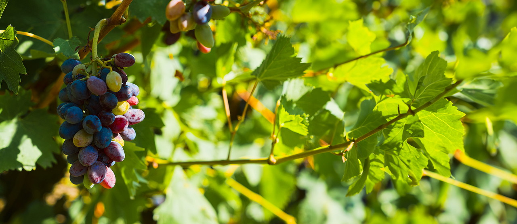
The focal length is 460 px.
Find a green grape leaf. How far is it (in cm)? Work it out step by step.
Pixel: (441, 133)
Opposite edges: (442, 99), (442, 174)
Apparent size = 174 - 99 = 75 px
Real size ≈ 10.4 cm
Depth = focal length · real size / apparent size = 460 · 10.4 / 75 = 63.8 cm
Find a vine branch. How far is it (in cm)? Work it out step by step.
Pixel: (323, 148)
Opposite edges: (168, 164), (461, 80)
Apparent size = √((461 - 168)² + (164 - 80)²) = 305 px
Real size ≈ 43.6 cm
Depth = focal length · real size / apparent size = 460 · 43.6 / 305 = 65.8 cm
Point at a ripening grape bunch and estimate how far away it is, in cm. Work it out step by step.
Pixel: (97, 118)
Opposite edges: (89, 188), (103, 59)
Apparent size = √((103 - 89)² + (188 - 59)²) = 130 px
Real size ≈ 15.3 cm
Depth = focal length · real size / apparent size = 460 · 15.3 / 130 = 54.1 cm
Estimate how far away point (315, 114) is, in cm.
75.7
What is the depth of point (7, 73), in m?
0.603
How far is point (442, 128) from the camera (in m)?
0.632
